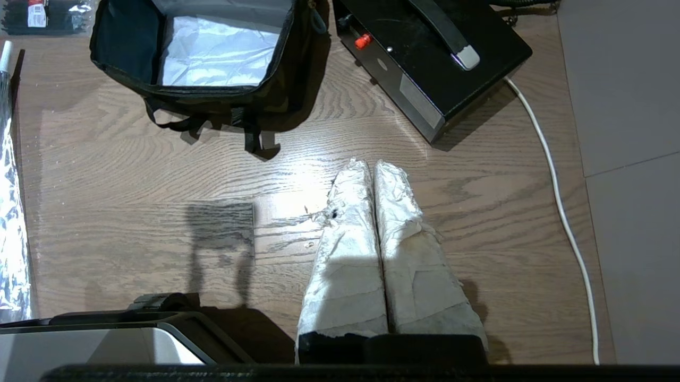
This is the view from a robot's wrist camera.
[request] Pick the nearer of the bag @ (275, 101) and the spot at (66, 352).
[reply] The spot at (66, 352).
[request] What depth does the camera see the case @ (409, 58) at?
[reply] Approximately 501 mm.
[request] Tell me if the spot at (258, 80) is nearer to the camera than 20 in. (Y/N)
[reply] N.
